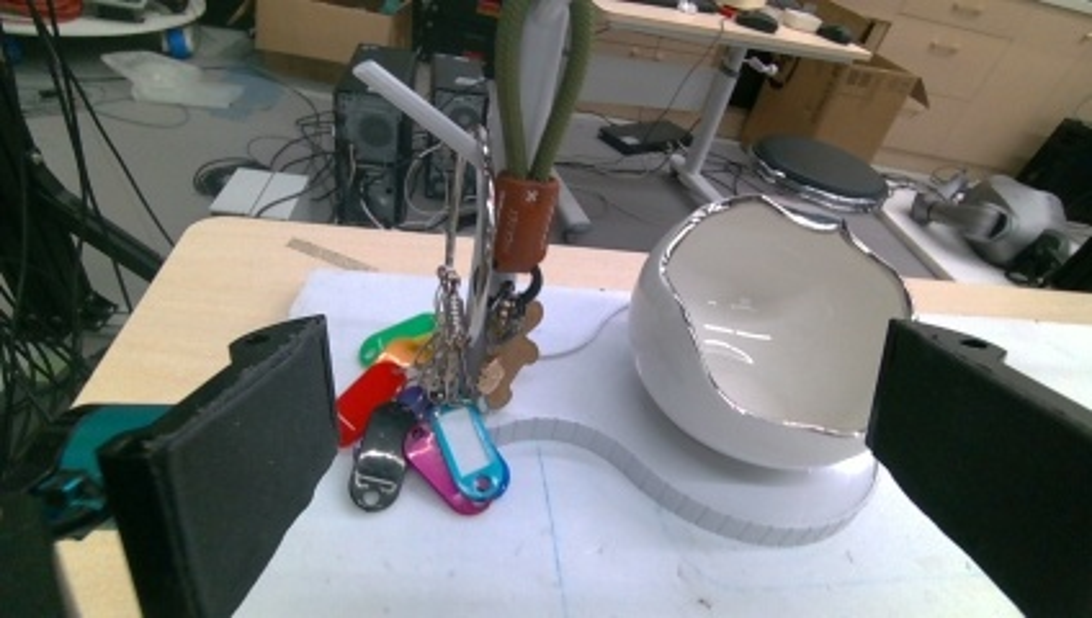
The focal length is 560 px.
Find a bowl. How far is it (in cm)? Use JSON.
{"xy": [768, 302], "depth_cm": 31.2}
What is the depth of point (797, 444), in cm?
22.9
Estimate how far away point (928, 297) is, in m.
0.49
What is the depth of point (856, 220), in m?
2.09
